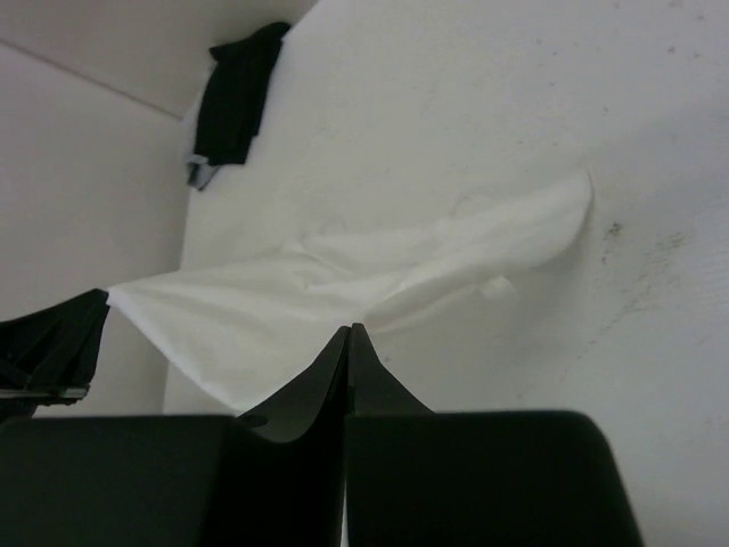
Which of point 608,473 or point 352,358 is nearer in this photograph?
point 608,473

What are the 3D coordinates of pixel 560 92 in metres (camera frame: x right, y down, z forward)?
(0.133, -0.126, 0.303)

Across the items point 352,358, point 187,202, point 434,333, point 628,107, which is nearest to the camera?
point 352,358

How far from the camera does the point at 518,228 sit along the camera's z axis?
0.966 feet

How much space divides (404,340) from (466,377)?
66 millimetres

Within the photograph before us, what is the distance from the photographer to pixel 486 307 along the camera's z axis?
0.32 m

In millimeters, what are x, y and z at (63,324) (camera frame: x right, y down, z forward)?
(-243, 37, 356)

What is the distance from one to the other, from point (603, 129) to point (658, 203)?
0.06 meters

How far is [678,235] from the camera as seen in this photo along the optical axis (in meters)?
0.24

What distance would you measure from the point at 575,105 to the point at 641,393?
185 mm

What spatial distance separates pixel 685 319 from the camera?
22.6 centimetres

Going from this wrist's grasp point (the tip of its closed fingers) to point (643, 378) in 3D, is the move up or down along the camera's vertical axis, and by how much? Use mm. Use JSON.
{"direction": "down", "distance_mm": 34}

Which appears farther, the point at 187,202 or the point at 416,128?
the point at 187,202

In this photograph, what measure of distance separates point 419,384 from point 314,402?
0.896 feet

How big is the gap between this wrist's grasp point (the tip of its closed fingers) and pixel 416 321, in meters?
0.21

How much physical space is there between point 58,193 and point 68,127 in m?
0.13

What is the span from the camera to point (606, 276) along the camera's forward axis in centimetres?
25.9

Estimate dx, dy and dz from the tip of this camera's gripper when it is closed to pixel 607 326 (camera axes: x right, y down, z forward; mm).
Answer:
(142, 9, 104)

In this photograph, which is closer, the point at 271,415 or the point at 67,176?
the point at 271,415

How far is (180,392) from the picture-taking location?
71.8 cm

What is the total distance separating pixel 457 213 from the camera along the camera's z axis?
1.149 feet

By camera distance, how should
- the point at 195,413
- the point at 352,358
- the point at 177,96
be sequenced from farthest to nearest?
the point at 177,96 → the point at 195,413 → the point at 352,358

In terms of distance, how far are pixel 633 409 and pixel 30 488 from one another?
269mm

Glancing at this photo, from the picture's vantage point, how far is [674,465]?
218 millimetres

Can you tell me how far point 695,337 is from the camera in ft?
0.73

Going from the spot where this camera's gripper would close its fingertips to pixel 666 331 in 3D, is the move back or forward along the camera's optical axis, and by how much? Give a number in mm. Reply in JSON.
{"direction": "forward", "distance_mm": 82}

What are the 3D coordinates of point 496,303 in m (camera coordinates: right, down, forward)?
(0.090, 0.018, 0.310)
